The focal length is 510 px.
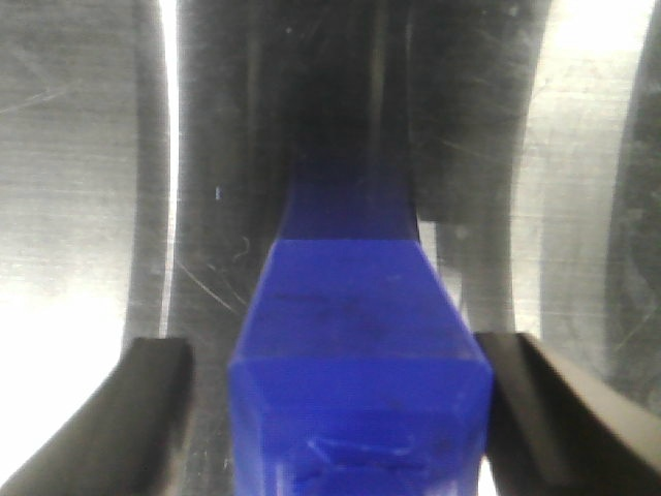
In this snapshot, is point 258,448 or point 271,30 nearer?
point 258,448

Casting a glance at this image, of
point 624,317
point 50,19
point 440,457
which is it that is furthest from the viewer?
point 624,317

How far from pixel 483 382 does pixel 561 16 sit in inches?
3.99

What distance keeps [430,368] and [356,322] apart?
18 mm

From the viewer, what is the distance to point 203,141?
145 millimetres

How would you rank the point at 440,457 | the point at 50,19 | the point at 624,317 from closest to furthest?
1. the point at 440,457
2. the point at 50,19
3. the point at 624,317

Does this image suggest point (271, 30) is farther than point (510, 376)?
Yes

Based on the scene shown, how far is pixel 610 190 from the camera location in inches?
5.83

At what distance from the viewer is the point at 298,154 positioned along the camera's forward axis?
14.6 centimetres

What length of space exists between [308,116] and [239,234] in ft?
0.131

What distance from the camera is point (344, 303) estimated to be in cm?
10.9

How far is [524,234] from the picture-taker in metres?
0.152

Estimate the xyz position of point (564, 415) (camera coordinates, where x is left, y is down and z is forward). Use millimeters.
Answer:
(-37, 29, 82)

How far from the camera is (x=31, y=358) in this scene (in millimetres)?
164

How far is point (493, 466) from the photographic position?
0.093 m

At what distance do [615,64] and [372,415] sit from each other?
0.116 m

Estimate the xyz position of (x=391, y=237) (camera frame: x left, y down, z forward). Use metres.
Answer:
(-0.018, 0.002, 0.152)

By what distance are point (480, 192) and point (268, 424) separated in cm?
9.5

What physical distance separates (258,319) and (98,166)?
0.078 m

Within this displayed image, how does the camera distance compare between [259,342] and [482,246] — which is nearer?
[259,342]

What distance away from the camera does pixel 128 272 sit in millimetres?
156

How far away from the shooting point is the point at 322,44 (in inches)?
5.45

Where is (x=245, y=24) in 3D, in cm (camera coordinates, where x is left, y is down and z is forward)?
(2.3, -5.5, 13.7)
